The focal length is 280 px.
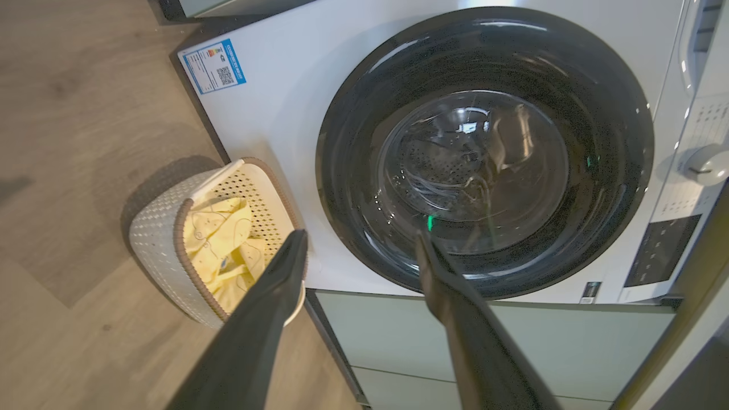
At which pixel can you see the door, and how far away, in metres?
[483, 56], 0.332 metres

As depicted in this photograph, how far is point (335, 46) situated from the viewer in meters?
0.396

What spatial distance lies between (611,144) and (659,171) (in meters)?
0.091

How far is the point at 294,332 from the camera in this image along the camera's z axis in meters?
0.801

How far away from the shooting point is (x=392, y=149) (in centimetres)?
46.8

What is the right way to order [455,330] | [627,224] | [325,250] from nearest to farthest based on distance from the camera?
[455,330] → [627,224] → [325,250]

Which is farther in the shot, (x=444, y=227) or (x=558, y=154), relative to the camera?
(x=444, y=227)

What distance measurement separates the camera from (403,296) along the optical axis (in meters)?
0.649

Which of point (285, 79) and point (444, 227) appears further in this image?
point (444, 227)

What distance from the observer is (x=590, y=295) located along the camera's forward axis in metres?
0.493

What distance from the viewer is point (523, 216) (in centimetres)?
46.1

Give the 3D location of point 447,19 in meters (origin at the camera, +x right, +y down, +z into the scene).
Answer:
(0.100, -0.214, 0.324)

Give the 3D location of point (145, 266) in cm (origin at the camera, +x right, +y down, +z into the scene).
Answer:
(-34.0, 10.5, 42.4)

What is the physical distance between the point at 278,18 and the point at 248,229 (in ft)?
1.246

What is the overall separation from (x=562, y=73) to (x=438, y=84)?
14.5 centimetres

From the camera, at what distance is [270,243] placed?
0.608 m

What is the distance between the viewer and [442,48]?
33.4cm

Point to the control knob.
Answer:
(703, 164)

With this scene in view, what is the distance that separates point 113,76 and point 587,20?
655 millimetres
